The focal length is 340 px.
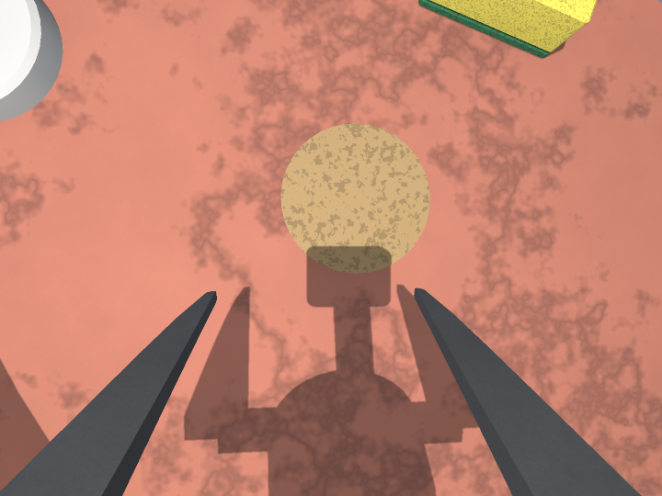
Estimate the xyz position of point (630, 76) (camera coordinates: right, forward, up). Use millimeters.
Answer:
(206, 235, 118)

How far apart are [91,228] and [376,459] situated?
22.6 cm

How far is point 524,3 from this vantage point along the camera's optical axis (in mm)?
196

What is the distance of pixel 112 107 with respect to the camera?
0.679 feet

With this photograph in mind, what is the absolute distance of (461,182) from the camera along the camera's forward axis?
8.82 inches

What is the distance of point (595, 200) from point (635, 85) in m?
0.086

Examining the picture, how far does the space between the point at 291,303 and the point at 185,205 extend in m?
0.089

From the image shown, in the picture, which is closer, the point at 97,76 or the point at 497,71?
the point at 97,76

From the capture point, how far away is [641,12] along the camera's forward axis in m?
0.237

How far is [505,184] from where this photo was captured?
8.91 inches

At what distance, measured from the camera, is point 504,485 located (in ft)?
0.730

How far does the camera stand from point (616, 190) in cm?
23.3

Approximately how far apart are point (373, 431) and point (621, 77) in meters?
0.291

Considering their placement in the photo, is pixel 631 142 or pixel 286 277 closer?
pixel 286 277

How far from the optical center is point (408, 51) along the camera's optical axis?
0.223 meters

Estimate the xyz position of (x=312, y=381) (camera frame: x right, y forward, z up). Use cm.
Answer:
(-1.2, 21.4, -8.4)

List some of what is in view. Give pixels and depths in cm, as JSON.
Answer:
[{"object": "coaster", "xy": [355, 198], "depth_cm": 21.4}]
